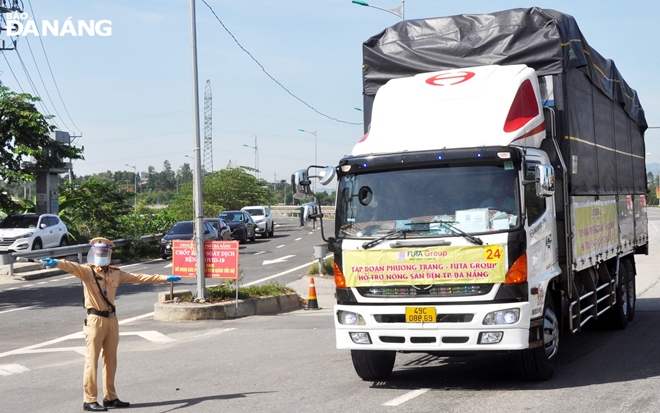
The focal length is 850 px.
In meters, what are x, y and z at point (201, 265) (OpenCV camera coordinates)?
(-2.54, 1.16, 16.81)

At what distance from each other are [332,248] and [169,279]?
6.20 ft

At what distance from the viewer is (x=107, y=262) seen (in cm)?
856

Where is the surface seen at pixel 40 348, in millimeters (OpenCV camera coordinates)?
(-4541, 2227, 13367)

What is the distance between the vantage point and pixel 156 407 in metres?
8.47

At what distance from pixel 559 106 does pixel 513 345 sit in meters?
3.21

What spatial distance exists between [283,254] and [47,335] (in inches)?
769

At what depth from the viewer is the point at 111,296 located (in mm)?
8633

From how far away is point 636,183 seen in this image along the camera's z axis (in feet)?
50.7

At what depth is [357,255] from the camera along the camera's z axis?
8828mm

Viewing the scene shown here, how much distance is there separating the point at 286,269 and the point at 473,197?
64.1 ft

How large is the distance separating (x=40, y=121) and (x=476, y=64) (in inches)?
905

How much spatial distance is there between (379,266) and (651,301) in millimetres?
12472

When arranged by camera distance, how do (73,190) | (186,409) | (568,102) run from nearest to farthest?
(186,409) → (568,102) → (73,190)

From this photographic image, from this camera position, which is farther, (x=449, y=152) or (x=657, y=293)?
(x=657, y=293)

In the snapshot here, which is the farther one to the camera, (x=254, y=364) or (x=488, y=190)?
(x=254, y=364)

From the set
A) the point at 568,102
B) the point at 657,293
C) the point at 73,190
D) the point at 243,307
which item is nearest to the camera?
the point at 568,102

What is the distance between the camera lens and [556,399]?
27.1 ft

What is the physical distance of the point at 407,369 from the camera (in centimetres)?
1039

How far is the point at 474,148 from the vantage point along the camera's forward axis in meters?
8.84

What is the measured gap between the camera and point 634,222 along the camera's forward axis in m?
14.9

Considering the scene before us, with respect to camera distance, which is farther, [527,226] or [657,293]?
[657,293]

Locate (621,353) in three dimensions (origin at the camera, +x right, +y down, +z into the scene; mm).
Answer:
(3848, 1941, 11250)
